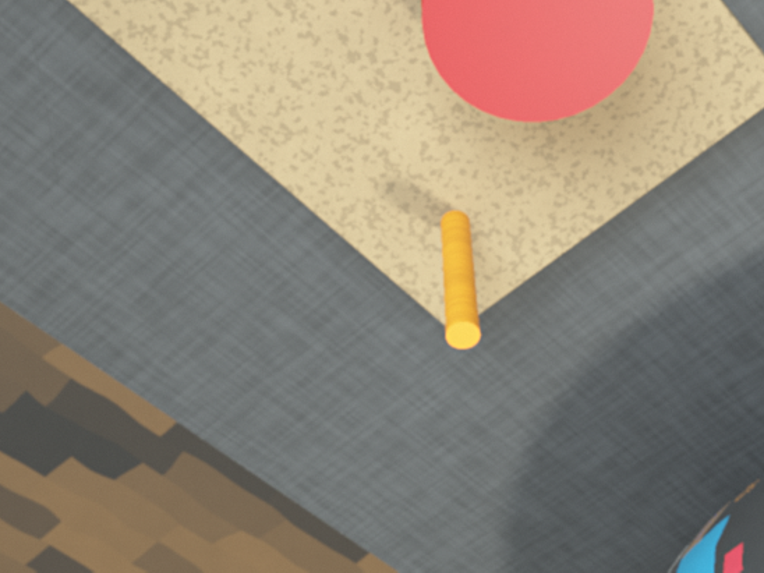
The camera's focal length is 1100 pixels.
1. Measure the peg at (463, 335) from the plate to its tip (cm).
5.3
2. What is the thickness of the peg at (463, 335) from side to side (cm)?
0.9
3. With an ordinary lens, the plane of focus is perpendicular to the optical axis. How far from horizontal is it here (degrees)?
36
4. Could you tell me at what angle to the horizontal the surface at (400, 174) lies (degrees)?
0
